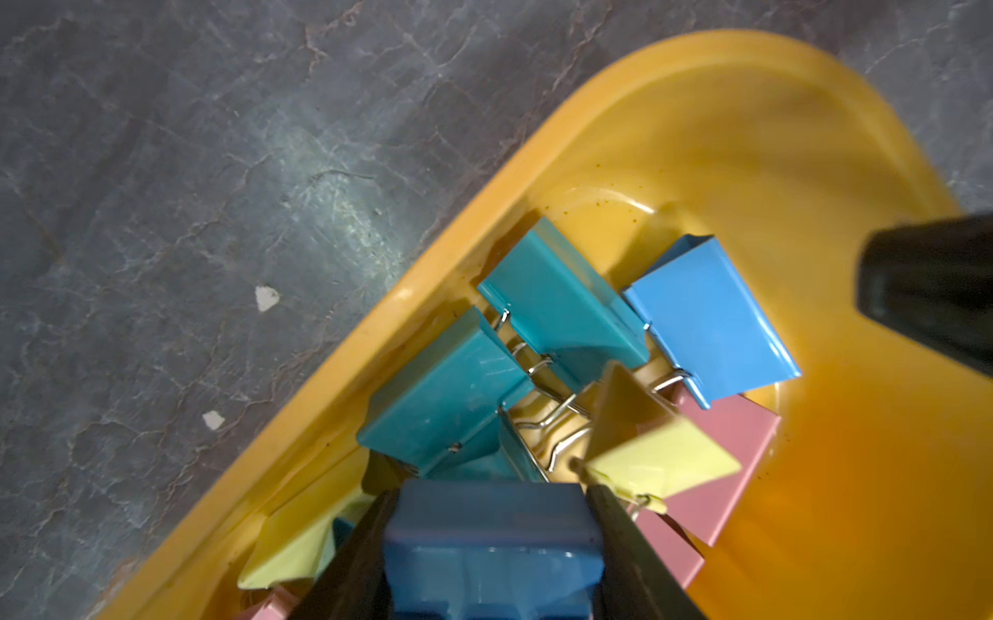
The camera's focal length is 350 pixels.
how long is the thing, the blue clip at 711,330
[a] 16mm
[b] 52mm
[c] 29mm
=> [b]
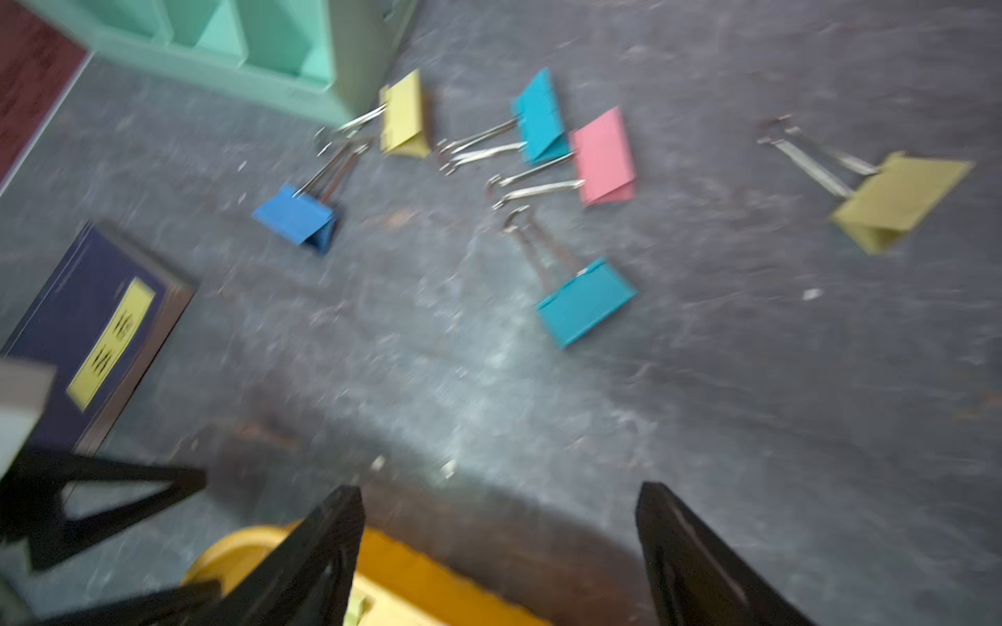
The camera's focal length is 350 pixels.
how long is the thing, the yellow clip at 405,140
[a] 258mm
[b] 54mm
[c] 118mm
[d] 565mm
=> [b]
